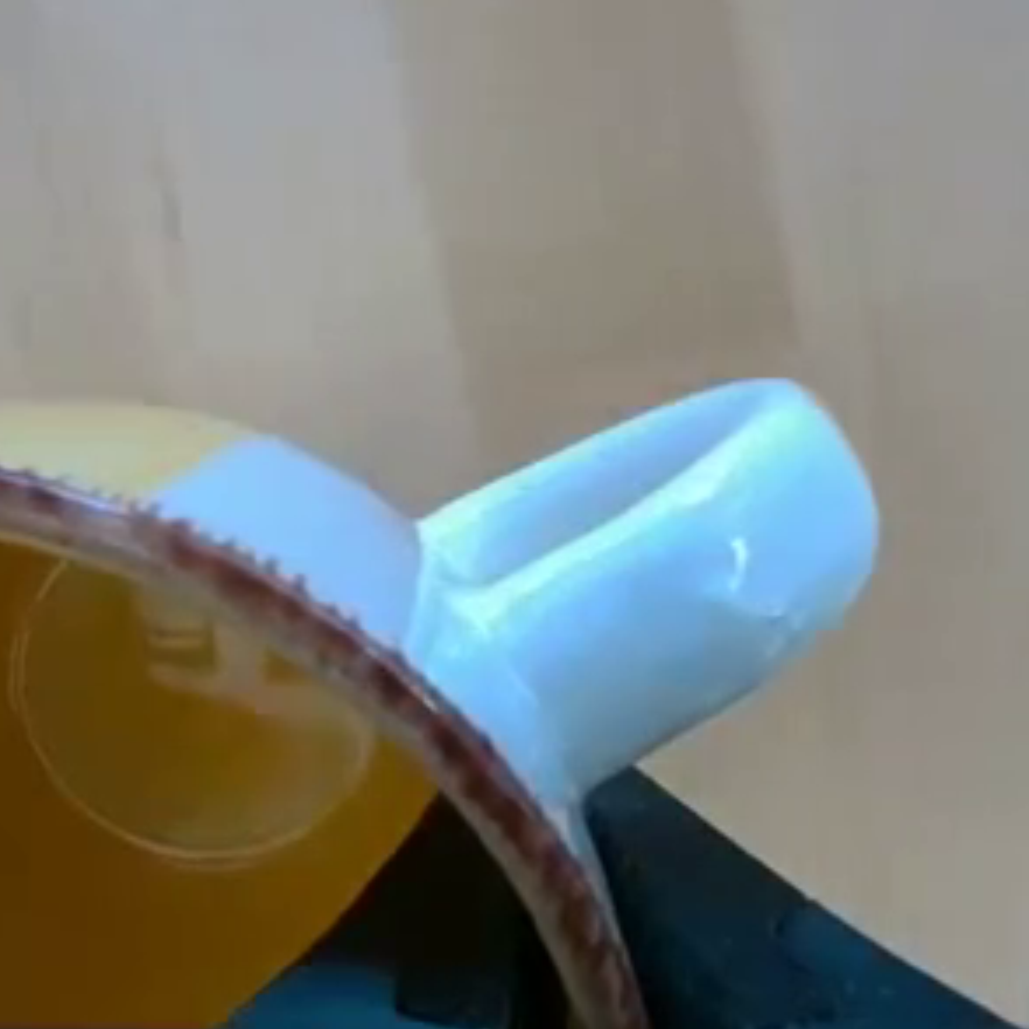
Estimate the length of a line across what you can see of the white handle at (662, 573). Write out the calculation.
True size ≈ 2.6 cm
Endpoints: (596, 440), (727, 703)
Size in the image = √((727 - 596)² + (703 - 440)²) = 294 px
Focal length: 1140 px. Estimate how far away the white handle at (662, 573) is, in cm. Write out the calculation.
Depth = focal length · true size / size in the image = 1140 · 2.6 / 294 = 10.1 cm
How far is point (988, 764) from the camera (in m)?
0.167
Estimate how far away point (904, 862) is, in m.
0.169
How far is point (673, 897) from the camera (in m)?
0.074
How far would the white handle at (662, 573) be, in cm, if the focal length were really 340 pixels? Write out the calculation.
Depth = focal length · true size / size in the image = 340 · 2.6 / 294 = 3.0 cm
